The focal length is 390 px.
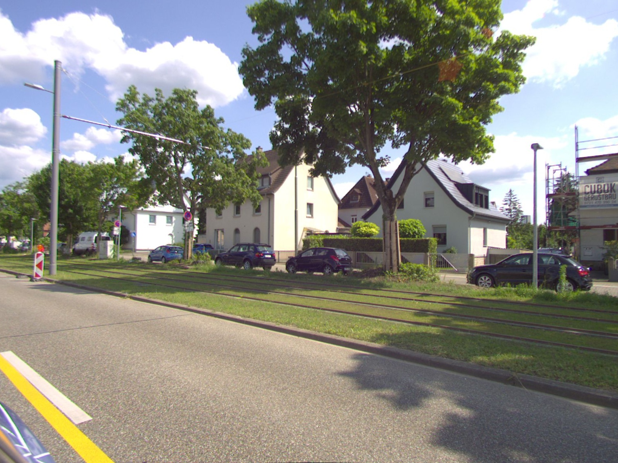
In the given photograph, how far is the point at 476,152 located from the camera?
1442cm

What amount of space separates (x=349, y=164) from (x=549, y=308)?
1444cm

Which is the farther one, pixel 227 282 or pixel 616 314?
pixel 227 282

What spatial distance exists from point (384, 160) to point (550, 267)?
817 cm

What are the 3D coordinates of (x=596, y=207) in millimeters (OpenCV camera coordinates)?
(16613, -1348, 21906)

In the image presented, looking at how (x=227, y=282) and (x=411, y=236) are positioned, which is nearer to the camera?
(x=227, y=282)

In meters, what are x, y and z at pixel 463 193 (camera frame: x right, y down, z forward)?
(12.47, -2.95, 30.73)

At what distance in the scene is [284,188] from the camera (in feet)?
130

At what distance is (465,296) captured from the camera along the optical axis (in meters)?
11.7

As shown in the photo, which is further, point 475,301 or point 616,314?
point 475,301

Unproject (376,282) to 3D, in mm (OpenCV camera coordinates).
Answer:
(2639, 1926, 14896)

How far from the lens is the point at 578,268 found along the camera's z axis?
482 inches

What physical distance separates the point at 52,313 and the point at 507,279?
13.4 metres

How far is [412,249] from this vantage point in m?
24.5

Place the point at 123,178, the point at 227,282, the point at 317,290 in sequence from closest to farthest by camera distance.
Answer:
the point at 317,290
the point at 227,282
the point at 123,178

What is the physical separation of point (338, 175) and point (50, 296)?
45.7 feet

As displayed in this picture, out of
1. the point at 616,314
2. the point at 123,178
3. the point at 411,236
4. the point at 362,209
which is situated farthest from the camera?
the point at 362,209

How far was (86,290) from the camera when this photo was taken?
13.2 m

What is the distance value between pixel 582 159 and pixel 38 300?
26995mm

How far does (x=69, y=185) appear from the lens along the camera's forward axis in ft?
144

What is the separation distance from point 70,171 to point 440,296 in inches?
1845

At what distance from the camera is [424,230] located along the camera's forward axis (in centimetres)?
2697

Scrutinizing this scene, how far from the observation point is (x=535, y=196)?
11.8 m
